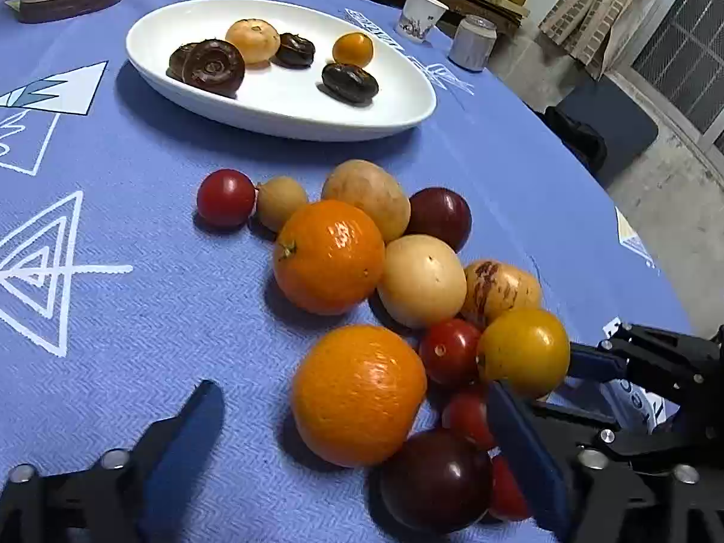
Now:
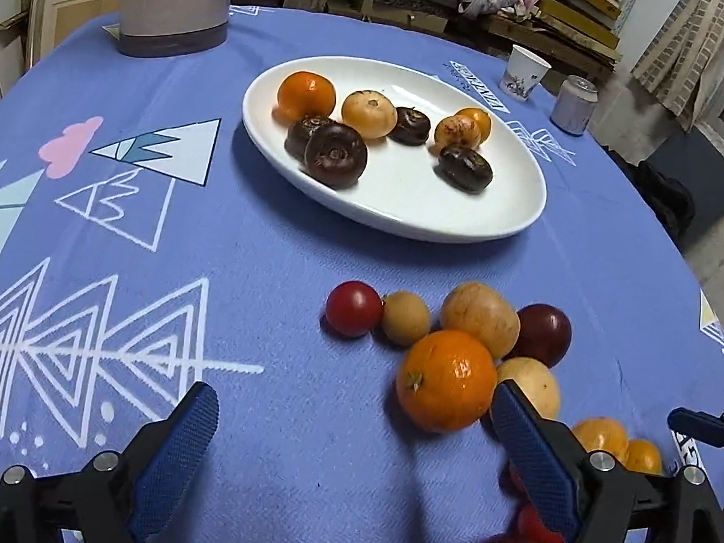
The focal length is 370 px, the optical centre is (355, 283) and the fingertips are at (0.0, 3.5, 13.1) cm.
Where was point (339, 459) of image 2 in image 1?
[217, 357]
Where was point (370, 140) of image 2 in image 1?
[252, 63]
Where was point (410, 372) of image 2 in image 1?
[283, 242]
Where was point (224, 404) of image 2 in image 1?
[92, 306]
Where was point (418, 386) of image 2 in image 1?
[290, 253]
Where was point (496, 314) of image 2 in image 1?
[377, 184]
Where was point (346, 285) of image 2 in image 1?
[216, 174]
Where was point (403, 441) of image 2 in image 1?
[289, 332]
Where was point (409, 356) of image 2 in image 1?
[282, 229]
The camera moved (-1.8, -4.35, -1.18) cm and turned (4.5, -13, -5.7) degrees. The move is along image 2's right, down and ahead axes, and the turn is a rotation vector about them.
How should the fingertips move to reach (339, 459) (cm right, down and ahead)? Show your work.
Match in image 1: (217, 357)
Lens distortion: too large to triangulate
Estimated depth: about 15.0 cm
Right of the camera: about -0.7 cm
Down from the camera: about 7.8 cm
Offset = (right, down, depth) - fingertips = (-0.7, 7.8, 15.0) - (0.0, 3.5, 13.1) = (-0.7, 4.3, 1.9) cm
Between the fingers? no
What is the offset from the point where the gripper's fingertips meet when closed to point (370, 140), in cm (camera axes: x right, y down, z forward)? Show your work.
Match in image 1: (252, 63)
Lens distortion: too large to triangulate
Estimated depth: about 29.4 cm
Right of the camera: about 1.2 cm
Down from the camera: about -12.1 cm
Offset = (right, down, depth) - fingertips = (1.2, -12.1, 29.4) - (0.0, 3.5, 13.1) = (1.2, -15.6, 16.3) cm
Between the fingers? no
